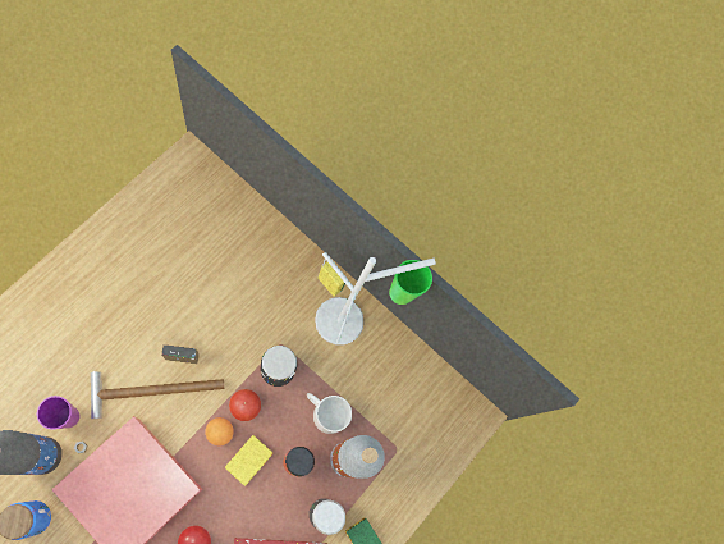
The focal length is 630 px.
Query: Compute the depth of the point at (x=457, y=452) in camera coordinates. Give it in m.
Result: The depth is 1.57 m.
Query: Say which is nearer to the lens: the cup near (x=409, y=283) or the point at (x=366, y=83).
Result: Pretty sure it's the cup near (x=409, y=283).
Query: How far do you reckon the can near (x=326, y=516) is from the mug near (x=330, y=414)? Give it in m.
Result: The distance is about 0.26 m.
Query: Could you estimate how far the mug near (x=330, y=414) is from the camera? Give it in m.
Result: Its depth is about 1.54 m.
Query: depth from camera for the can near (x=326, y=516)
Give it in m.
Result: Approximately 1.36 m.
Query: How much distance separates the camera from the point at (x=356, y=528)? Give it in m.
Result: It's 1.44 m away.
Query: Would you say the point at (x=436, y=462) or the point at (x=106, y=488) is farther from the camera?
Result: The farther one is the point at (x=436, y=462).
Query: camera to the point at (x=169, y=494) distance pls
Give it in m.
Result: 1.36 m.
